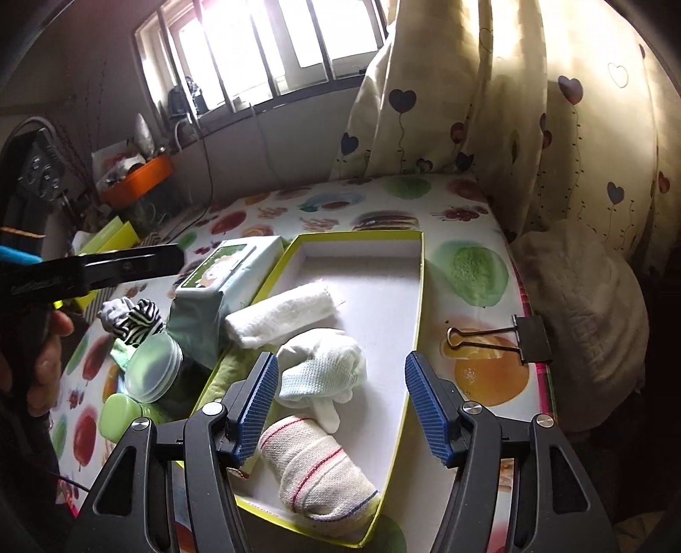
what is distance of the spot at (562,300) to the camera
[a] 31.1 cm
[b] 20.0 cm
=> [a]
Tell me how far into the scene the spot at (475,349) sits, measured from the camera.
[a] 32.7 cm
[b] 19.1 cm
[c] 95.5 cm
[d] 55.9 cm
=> [b]
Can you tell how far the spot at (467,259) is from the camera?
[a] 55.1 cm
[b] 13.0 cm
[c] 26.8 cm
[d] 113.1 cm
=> [c]
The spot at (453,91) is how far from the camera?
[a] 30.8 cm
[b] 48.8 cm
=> [a]
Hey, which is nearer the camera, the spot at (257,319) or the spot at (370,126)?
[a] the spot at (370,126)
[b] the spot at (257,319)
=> [b]
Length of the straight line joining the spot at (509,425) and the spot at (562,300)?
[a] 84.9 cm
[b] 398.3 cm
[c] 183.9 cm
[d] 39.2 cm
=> [d]
